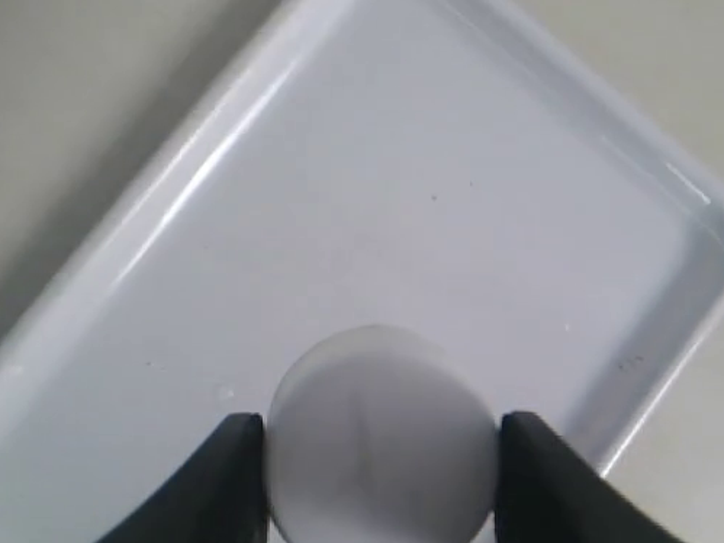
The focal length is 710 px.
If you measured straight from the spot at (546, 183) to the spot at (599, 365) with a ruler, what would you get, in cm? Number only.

7.0

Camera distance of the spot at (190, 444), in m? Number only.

0.245

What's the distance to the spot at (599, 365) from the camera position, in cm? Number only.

26.4

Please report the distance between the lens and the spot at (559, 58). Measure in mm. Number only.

251

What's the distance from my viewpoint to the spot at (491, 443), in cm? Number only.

10.8

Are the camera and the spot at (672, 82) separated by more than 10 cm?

Yes

